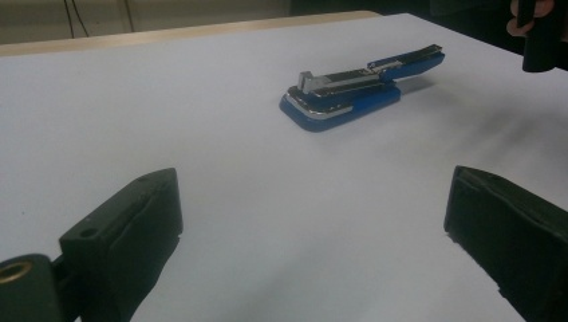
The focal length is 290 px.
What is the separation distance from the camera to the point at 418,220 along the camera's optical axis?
19.8 centimetres

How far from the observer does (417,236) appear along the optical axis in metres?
0.188

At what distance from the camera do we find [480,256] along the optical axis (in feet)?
0.258

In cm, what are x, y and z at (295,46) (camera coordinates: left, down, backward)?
(-1.5, -15.9, -40.2)

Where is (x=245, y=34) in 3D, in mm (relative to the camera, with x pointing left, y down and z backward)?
(55, -181, -414)

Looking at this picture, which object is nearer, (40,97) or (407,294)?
(407,294)

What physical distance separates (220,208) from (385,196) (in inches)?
4.61

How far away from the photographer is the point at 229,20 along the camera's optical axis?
1.582 m

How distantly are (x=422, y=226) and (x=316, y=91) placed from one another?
0.139m

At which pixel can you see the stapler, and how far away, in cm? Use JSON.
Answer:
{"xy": [358, 91], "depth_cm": 28.6}

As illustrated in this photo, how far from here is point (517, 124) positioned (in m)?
0.312

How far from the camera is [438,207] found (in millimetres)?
209

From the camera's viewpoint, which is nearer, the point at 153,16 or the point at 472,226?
the point at 472,226

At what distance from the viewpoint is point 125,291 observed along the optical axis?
0.211 feet

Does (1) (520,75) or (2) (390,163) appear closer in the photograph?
(2) (390,163)

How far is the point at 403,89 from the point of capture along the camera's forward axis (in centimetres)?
34.1

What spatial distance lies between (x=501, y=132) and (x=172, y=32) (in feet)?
1.509

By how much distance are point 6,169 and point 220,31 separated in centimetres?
36.6
